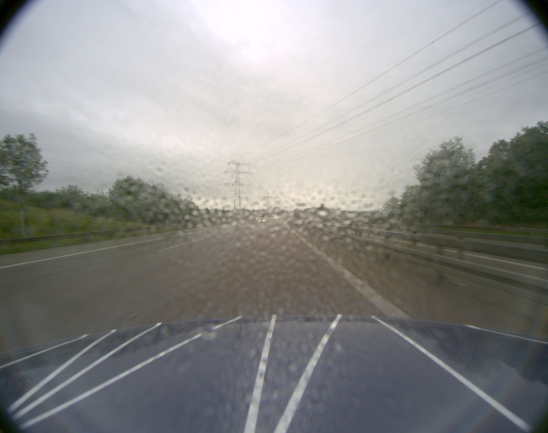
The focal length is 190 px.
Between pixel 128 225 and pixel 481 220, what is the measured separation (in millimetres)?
47230

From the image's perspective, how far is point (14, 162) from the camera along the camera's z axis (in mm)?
12261

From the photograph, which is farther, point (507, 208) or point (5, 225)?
point (507, 208)

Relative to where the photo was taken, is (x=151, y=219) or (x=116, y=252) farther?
(x=151, y=219)

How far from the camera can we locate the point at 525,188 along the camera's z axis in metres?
21.2

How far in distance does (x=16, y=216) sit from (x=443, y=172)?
50.5m

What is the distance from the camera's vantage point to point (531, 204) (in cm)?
2044

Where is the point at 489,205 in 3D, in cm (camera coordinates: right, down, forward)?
(2877, -174, 2583)

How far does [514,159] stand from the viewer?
77.5ft

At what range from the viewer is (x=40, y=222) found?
15163 mm

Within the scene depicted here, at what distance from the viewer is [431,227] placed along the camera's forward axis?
100 feet

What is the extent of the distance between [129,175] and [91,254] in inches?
1264

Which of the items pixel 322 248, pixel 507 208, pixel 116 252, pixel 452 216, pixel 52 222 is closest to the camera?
pixel 322 248

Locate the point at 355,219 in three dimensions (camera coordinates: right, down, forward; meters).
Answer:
(25.80, 0.35, 61.37)

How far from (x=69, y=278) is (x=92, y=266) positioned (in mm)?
1594

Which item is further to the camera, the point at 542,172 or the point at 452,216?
the point at 452,216

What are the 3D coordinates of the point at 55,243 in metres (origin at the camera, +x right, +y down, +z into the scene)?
(-14.51, 1.65, 12.69)

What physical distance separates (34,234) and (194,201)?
31.2m

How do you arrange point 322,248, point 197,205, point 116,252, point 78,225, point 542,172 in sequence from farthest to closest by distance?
point 197,205 > point 542,172 > point 78,225 > point 116,252 > point 322,248

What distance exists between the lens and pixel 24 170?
1313 cm

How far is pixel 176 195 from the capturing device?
130 ft

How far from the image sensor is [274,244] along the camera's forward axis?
11683 mm

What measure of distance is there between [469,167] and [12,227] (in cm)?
5289
